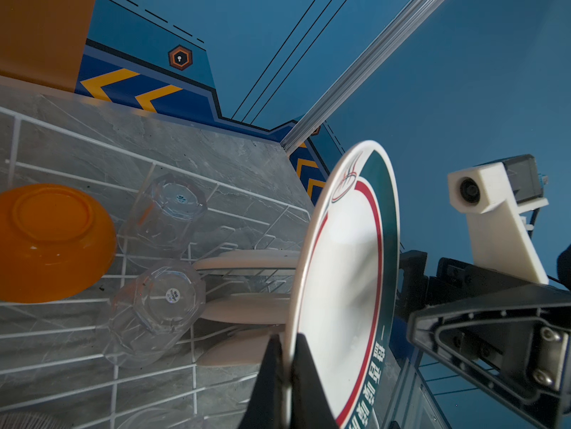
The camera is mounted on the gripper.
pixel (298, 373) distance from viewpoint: 73 mm
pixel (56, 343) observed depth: 241 mm
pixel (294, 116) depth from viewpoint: 781 mm
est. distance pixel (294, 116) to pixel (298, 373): 789 mm
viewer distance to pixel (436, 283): 225 mm
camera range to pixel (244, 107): 633 mm
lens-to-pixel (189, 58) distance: 456 mm
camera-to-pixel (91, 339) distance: 260 mm
